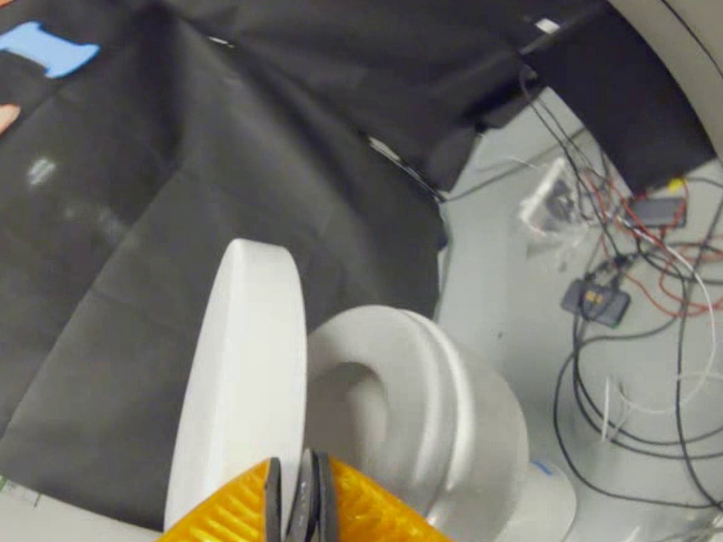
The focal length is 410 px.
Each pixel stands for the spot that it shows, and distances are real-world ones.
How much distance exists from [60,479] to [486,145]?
1.229 meters

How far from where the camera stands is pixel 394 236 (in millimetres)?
941

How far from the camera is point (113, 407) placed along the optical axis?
0.524 metres

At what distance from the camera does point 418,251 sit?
97.8 centimetres

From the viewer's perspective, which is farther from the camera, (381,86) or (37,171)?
(381,86)

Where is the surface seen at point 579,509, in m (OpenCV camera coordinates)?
(0.248, 0.274, 0.313)

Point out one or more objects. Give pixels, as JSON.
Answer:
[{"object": "smooth white plastic toilet lid", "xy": [237, 380]}]

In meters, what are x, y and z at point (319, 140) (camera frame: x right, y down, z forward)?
(-0.086, -0.341, 0.879)

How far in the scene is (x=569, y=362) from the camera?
1.523 feet

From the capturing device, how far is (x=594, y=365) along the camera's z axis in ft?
1.401

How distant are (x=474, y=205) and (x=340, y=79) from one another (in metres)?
0.457

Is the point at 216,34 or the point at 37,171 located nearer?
the point at 37,171

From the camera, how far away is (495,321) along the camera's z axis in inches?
25.54

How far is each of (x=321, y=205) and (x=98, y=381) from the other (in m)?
0.581

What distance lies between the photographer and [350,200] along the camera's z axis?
2.910 feet

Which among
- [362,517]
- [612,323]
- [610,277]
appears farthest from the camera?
[610,277]

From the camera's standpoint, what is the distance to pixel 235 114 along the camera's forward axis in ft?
2.547

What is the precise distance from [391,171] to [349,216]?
0.700ft
